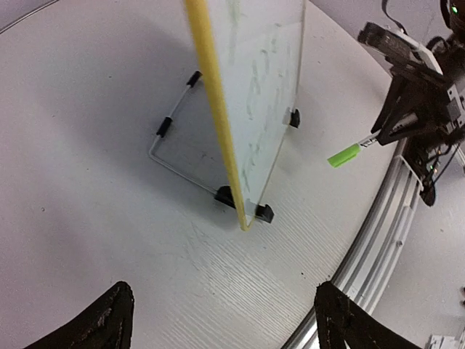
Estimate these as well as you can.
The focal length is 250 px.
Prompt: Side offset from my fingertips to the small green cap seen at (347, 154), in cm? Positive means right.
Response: 14

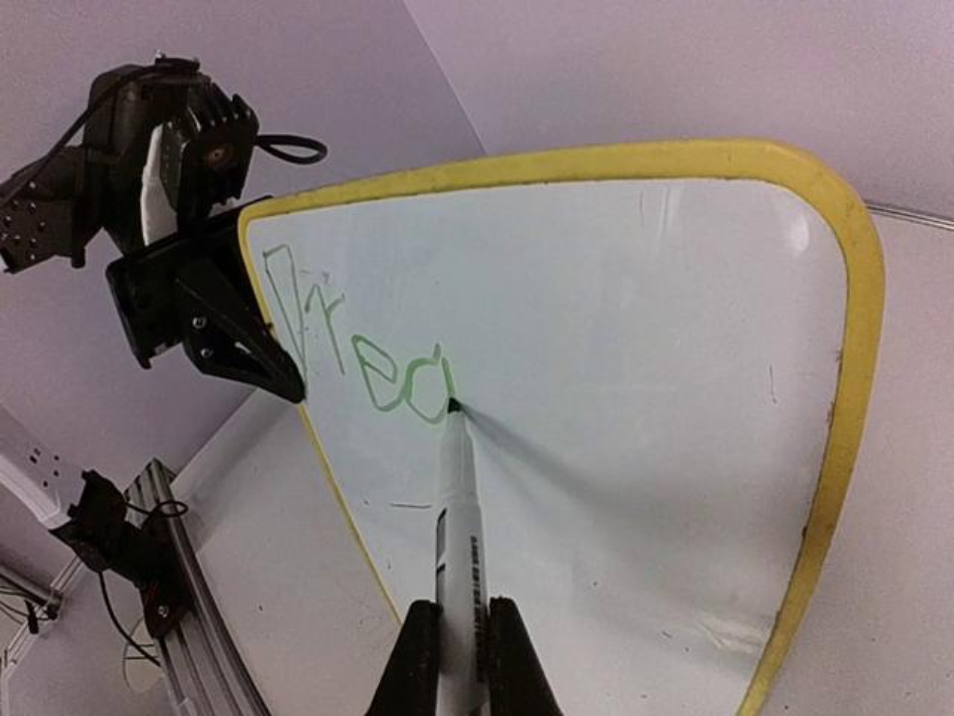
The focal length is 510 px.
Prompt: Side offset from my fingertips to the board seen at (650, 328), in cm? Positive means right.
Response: 3

